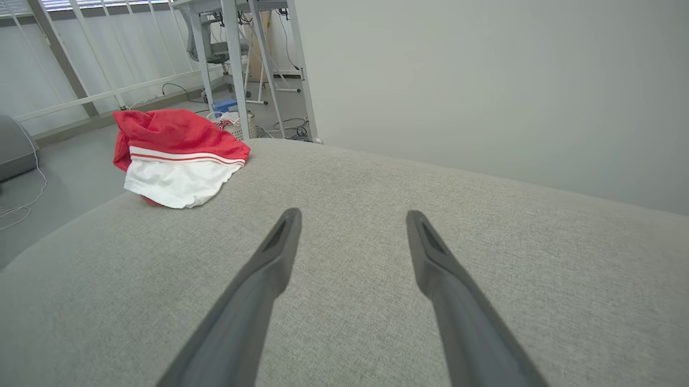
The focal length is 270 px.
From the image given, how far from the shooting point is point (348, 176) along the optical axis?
1.259 feet

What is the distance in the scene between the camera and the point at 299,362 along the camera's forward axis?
0.182m

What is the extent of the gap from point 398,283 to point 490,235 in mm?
109

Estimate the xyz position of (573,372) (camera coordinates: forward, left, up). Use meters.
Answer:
(0.154, -0.141, -0.111)

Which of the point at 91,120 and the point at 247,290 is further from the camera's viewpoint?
the point at 91,120

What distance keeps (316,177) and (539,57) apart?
0.424 meters

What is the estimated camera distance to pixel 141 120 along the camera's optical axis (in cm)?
38.3

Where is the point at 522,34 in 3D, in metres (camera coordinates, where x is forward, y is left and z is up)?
(0.427, -0.298, 0.265)

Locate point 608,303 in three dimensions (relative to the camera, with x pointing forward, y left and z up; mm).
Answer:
(187, -197, -82)

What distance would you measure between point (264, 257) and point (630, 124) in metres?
0.594

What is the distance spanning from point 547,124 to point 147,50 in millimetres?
3341

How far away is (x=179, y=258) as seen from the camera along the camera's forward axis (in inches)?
11.16

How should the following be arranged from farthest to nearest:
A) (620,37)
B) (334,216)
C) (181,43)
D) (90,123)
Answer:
(181,43) > (90,123) > (620,37) > (334,216)

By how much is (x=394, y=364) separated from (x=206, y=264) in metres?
0.205

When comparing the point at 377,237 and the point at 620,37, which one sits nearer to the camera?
the point at 377,237

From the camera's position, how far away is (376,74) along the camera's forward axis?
0.625 m

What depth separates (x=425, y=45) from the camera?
1.732 ft

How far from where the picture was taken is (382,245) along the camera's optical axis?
26.0 cm

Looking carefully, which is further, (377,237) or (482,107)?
(482,107)

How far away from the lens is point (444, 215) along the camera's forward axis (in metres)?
0.288

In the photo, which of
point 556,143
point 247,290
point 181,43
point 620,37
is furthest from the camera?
point 181,43

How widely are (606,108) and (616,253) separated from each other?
12.80 inches

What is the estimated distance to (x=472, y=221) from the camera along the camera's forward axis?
276mm
